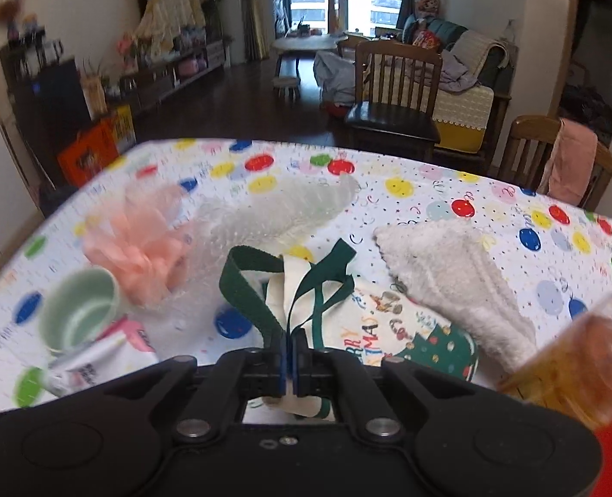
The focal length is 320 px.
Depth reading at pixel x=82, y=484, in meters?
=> About 0.03 metres.
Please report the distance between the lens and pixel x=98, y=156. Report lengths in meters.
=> About 1.83 metres.
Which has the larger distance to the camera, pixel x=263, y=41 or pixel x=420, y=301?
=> Pixel x=263, y=41.
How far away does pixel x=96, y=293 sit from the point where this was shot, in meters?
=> About 0.25 metres.
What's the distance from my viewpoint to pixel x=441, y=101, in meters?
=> About 1.44 metres.
